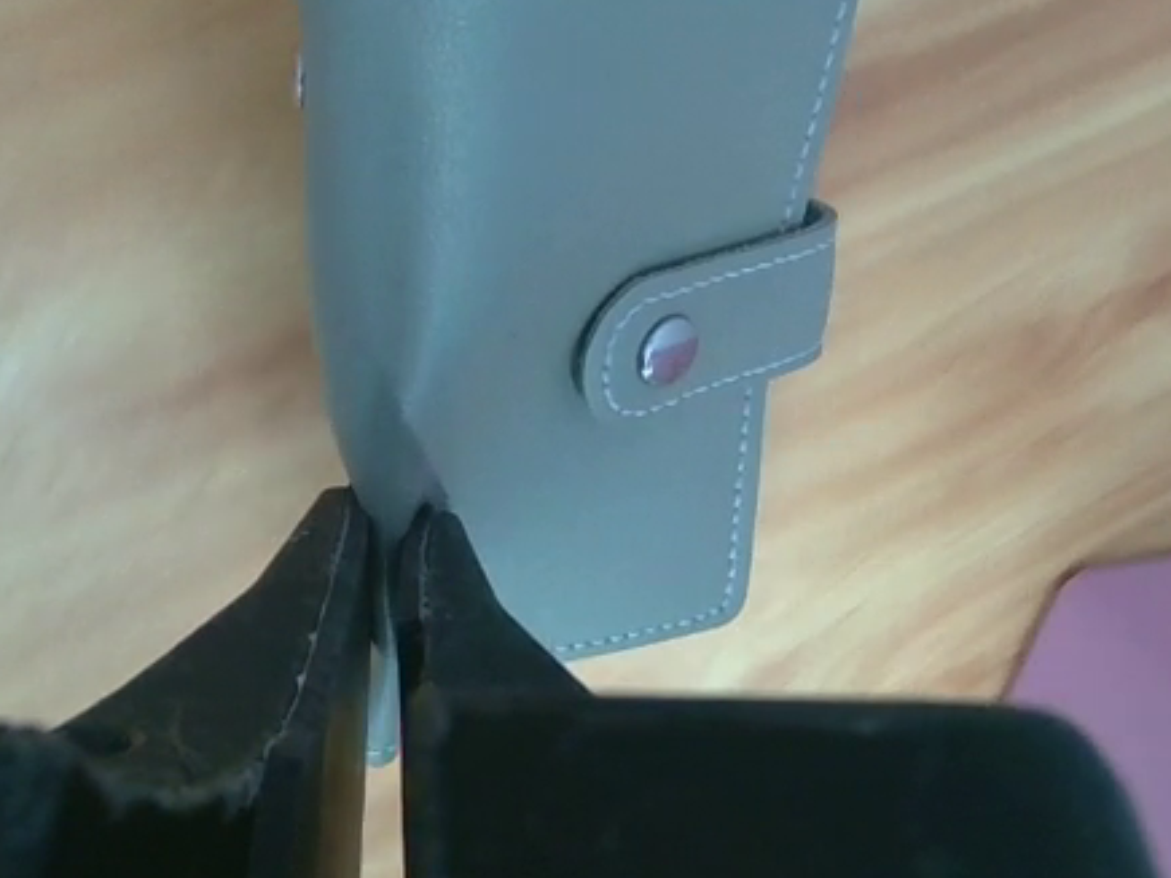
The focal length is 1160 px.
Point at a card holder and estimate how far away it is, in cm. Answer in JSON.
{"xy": [570, 57], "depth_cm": 12.3}
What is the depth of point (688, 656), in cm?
20.9
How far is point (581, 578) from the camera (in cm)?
16.3
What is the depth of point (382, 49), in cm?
11.8
